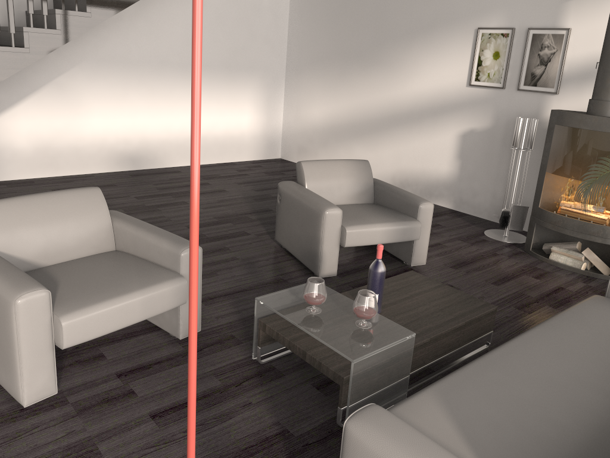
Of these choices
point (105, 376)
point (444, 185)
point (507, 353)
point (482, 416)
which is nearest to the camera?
point (482, 416)

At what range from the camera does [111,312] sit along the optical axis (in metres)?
2.31

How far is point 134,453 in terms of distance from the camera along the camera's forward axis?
2.02m

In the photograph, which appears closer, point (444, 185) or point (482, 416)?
point (482, 416)

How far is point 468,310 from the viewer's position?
9.36ft

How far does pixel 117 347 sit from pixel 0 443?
2.46ft

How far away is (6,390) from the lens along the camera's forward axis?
2.26 metres

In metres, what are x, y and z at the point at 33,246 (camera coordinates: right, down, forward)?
(-1.37, 0.19, 2.66)

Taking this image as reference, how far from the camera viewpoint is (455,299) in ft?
9.81

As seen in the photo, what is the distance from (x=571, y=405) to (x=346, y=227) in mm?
1992

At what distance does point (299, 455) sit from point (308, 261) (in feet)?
5.99

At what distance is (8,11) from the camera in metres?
4.52

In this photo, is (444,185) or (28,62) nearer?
(28,62)

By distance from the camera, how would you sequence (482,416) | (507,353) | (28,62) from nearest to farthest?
(482,416) < (507,353) < (28,62)

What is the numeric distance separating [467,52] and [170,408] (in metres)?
4.67

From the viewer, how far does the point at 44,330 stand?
7.08ft

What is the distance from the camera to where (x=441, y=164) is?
19.5 ft

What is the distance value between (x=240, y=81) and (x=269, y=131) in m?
0.90

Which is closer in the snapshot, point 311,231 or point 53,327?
point 53,327

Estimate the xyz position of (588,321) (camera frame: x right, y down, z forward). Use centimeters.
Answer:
(131, 52, 245)

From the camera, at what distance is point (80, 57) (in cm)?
590

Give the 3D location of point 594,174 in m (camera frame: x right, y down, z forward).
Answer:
(2.21, -0.26, 4.03)

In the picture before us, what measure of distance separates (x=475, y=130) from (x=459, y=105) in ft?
1.08
